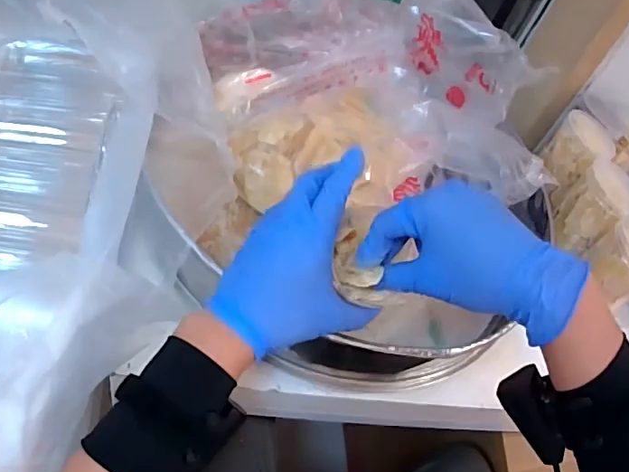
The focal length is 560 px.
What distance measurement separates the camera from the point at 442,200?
34.2 cm

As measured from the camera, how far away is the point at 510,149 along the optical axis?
50.0 cm

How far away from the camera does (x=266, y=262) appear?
14.47 inches

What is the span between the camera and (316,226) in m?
0.38

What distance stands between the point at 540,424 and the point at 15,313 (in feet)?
1.12

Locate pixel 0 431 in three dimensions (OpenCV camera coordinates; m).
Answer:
(-0.169, 0.103, 0.253)

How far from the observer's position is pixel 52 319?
280 millimetres

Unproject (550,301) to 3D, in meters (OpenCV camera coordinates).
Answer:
(0.136, 0.032, 0.297)

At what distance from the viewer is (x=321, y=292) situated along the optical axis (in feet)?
1.23

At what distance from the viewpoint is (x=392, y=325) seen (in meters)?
0.54

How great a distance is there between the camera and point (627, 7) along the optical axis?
1.916 ft

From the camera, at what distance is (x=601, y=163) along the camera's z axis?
1.880 ft

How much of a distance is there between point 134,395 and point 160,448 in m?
0.04

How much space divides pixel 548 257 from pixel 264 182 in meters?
0.31

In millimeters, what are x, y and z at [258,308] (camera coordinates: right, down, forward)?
(-36, 47, 360)

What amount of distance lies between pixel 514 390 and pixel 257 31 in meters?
0.47
